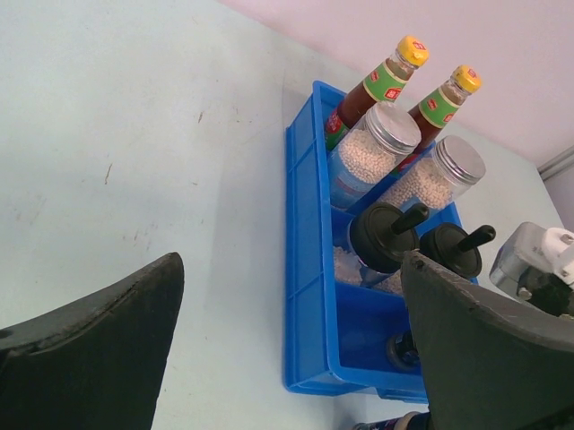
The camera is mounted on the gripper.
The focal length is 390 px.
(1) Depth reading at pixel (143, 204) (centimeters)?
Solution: 37.1
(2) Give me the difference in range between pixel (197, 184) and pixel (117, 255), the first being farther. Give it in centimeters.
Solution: 7.8
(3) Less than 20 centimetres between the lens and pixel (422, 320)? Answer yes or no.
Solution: Yes.
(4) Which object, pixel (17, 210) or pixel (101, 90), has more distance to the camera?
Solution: pixel (101, 90)
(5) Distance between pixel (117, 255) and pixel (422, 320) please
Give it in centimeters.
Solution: 28.4
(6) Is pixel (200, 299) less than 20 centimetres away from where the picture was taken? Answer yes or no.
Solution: No.
